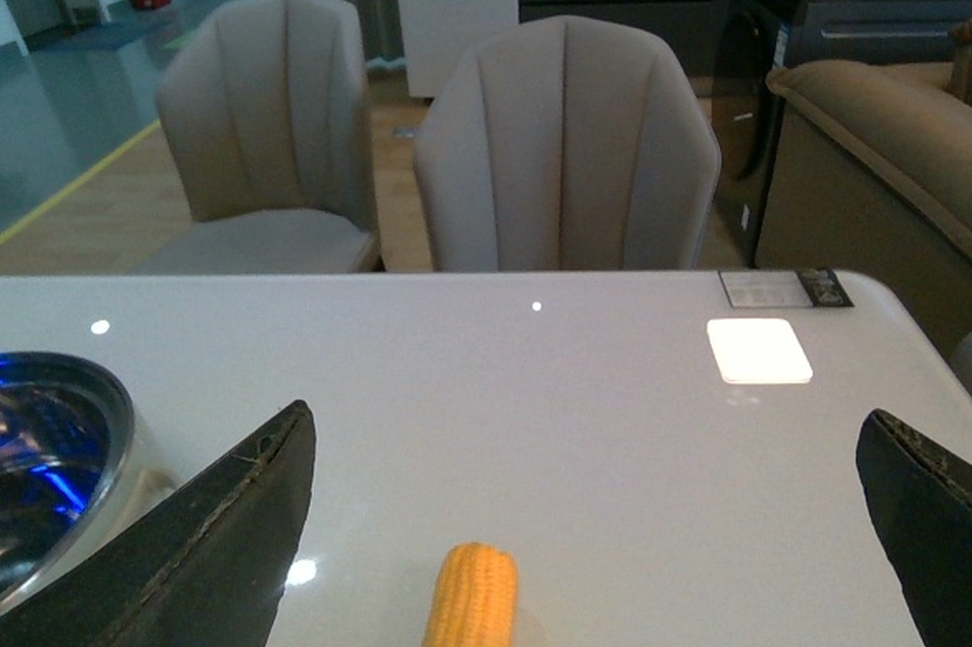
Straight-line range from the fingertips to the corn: 0.326 metres.
